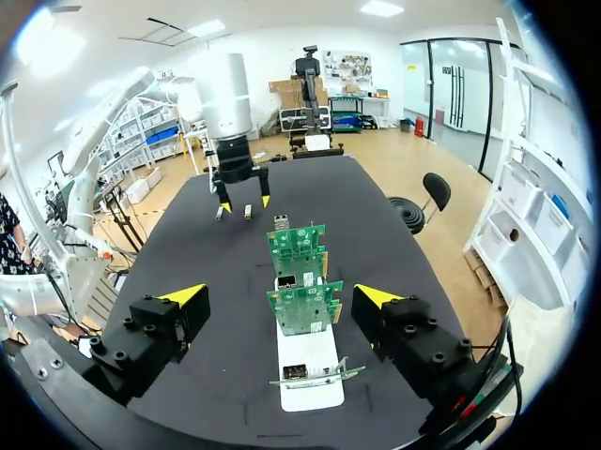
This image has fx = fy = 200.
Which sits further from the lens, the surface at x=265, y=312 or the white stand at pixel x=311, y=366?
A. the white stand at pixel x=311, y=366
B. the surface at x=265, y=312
B
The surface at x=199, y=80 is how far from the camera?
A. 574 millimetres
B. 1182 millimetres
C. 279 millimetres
C
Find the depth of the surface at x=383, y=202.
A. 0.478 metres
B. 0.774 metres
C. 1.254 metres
A
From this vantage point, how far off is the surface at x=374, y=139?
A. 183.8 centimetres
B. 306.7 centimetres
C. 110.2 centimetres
B
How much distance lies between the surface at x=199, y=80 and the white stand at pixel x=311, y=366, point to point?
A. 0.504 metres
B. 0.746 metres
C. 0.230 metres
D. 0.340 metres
A
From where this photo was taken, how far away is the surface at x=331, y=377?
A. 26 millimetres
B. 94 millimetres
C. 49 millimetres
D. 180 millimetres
D
